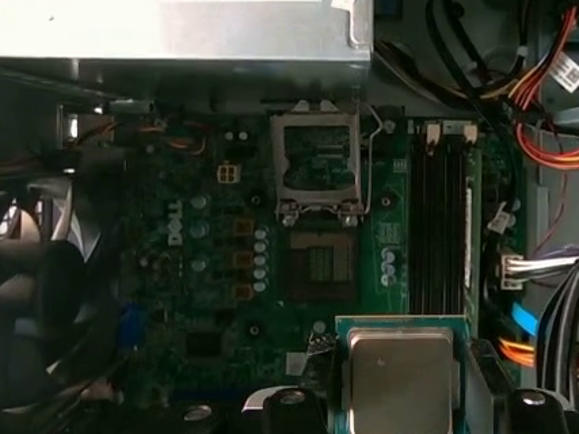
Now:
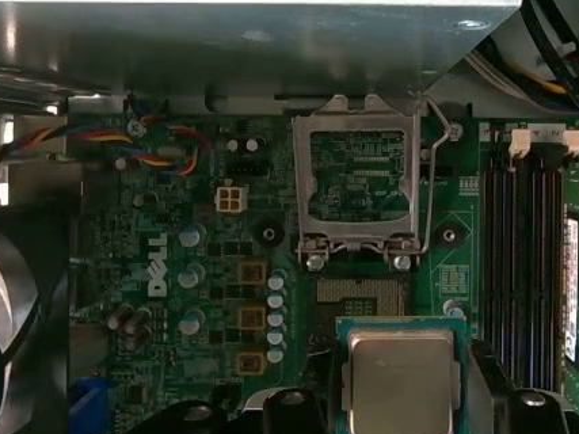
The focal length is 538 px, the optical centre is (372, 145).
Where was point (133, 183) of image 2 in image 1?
[157, 164]
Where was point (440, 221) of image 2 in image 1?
[378, 191]
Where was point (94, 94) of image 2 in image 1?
[128, 99]
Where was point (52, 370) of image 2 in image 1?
[109, 285]
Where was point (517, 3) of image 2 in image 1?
[368, 59]
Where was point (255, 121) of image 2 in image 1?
[245, 119]
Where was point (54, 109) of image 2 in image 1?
[100, 110]
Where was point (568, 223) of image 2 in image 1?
[467, 191]
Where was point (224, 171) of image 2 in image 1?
[223, 154]
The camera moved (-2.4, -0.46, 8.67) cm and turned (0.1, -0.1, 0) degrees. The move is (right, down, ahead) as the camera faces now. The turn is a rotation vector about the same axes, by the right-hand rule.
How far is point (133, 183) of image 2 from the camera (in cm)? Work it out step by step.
Same point in image 1: (157, 164)
Lens distortion: small
Corrected for the turn = (157, 164) rotated by (-0.1, 0.1, 0) degrees = (158, 165)
Shift in x = 158 - 133 = 25 px
Pixels from centre = 158 - 372 = -214 px
Depth = (focal length · move right - pixels from centre · move ahead) / shift = (538 · (-2.4) - (-214) · 8.67) / 25 = (-1291.2 - (-1855.38)) / 25 = 564.18 / 25 = 22.6 cm
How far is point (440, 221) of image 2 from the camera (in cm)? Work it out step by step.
Same point in image 1: (378, 191)
Lens distortion: small
Corrected for the turn = (378, 191) rotated by (-0.1, 0.1, 0) degrees = (379, 192)
Shift in x = 379 - 440 = -61 px
Pixels from centre = 379 - 372 = 7 px
Depth = (focal length · move right - pixels from centre · move ahead) / shift = (538 · (-2.4) - 7 · 8.67) / (-61) = (-1291.2 - 60.69) / (-61) = -1351.89 / (-61) = 22.2 cm
